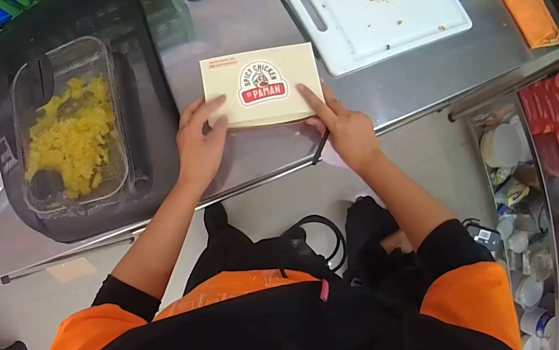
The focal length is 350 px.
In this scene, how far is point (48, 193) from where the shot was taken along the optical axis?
48.1cm

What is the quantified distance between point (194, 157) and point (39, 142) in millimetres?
306

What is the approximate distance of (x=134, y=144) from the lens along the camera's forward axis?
0.607 metres

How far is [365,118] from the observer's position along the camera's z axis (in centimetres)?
50.8

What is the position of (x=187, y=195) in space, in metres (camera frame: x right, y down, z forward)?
(-0.119, 0.027, 0.438)

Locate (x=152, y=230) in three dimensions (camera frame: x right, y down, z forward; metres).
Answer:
(-0.158, 0.070, 0.411)

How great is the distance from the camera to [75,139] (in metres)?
0.505

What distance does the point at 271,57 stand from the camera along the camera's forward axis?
513 millimetres

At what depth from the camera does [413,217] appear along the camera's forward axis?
17.01 inches

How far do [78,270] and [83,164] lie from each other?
819mm

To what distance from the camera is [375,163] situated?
0.488 metres

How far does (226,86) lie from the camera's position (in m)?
0.503

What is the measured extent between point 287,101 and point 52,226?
18.67 inches

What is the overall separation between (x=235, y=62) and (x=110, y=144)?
252mm

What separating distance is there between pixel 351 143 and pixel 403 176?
8.9cm

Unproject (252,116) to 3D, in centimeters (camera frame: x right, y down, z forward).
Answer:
(-3.8, -8.5, 50.0)

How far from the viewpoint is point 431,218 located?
0.423 m
